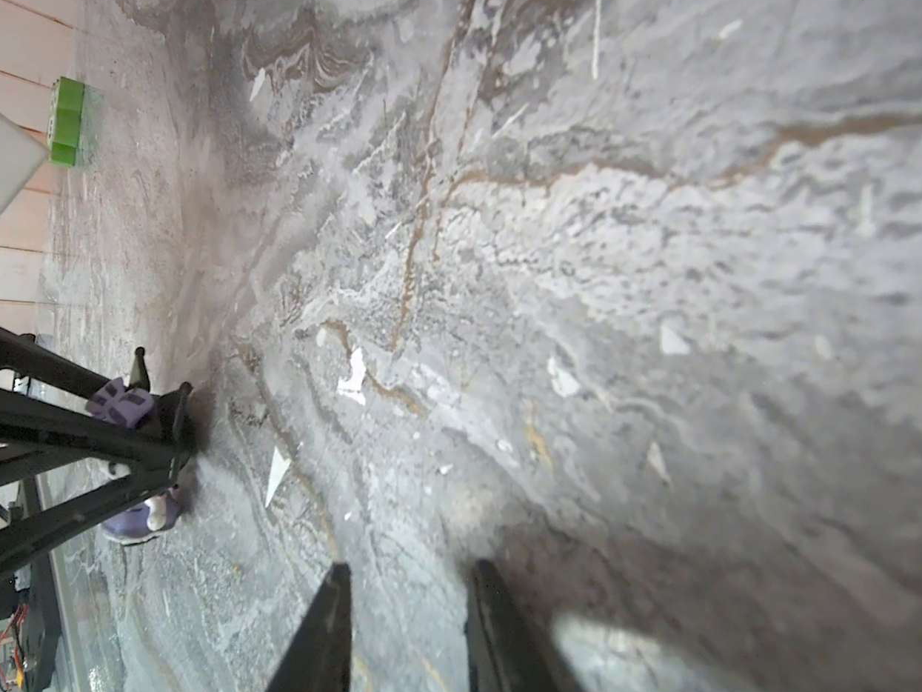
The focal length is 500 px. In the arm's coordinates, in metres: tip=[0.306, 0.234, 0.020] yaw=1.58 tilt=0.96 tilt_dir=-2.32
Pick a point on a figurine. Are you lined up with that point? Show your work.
Figurine: at (123, 403)
Where the gripper would land if it went straight down: (458, 576)
Gap right in the image ~ -0.128 m
Gap up in the image ~ 0.029 m
Image right, in the arm's axes = (cos(yaw), sin(yaw)) = (cos(1.58), sin(1.58)) = (-0.009, 1.000)
Image up, in the arm's axes = (-sin(yaw), cos(yaw)) = (-1.000, -0.009)
Move = gap right * image right + gap up * image up = -0.128 * (-0.009, 1.000) + 0.029 * (-1.000, -0.009) = (-0.028, -0.128) m
Target = tip + move = (0.306, 0.234) + (-0.028, -0.128) = (0.278, 0.106) m
Distance to move = sqrt((-0.028)**2 + (-0.128)**2) = 0.131 m
Lined up (within 0.02 m)? 0.131 >= 0.02, so no
